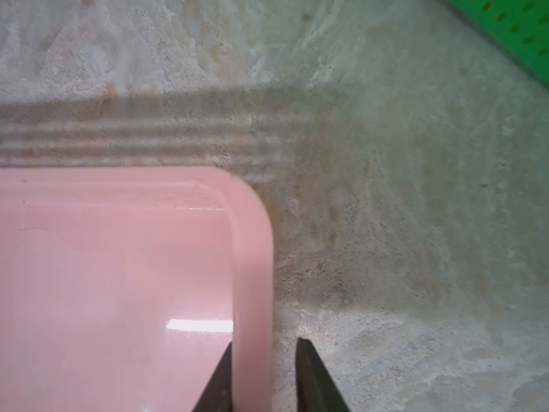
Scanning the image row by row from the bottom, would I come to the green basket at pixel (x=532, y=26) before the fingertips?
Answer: No.
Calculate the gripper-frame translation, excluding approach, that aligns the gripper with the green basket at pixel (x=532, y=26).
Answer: 11.7 centimetres to the right / 11.3 centimetres up.
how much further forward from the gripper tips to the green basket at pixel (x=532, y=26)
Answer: 6.8 centimetres.
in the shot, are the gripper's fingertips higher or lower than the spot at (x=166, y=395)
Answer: Higher.
